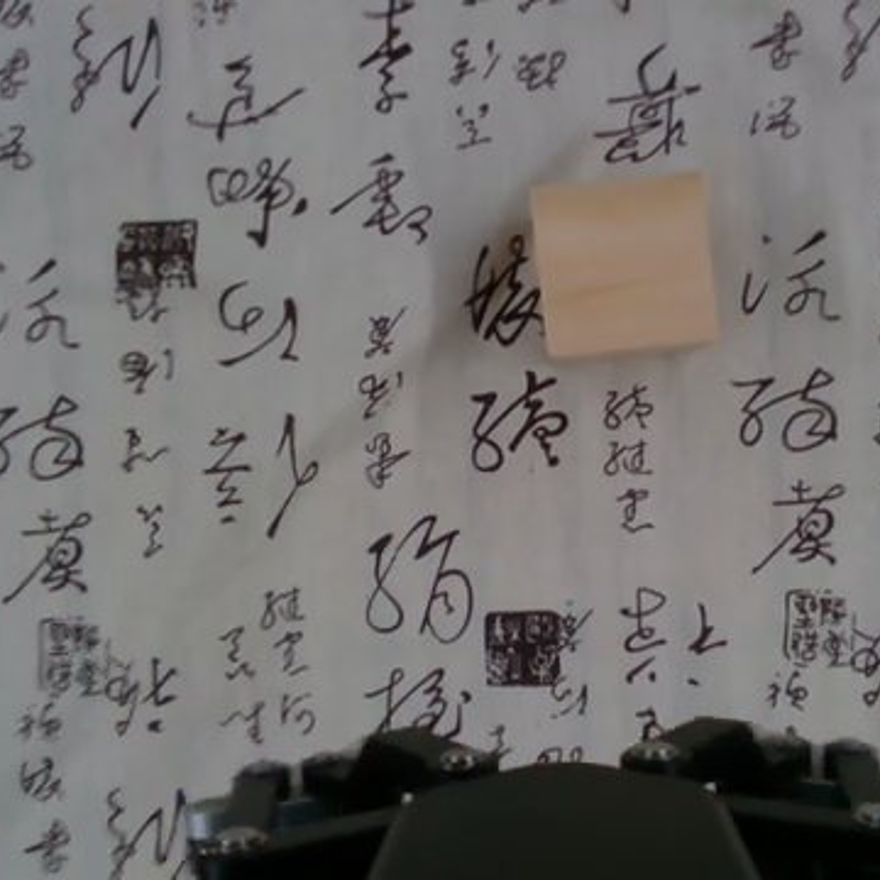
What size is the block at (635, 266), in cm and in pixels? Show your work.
Physical size ≈ 6.0 cm
Edge pixels: (539, 275), (710, 260)
Apparent size = √((710 - 539)² + (275 - 260)²) = 172 px
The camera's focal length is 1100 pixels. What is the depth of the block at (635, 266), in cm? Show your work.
Distance = focal length × physical size / apparent size = 1100 × 6.0 / 172 = 38.4 cm
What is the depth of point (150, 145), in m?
0.436
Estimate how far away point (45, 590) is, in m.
0.442
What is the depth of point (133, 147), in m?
0.436
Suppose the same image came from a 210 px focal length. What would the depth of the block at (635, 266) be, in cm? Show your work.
Distance = focal length × physical size / apparent size = 210 × 6.0 / 172 = 7.3 cm
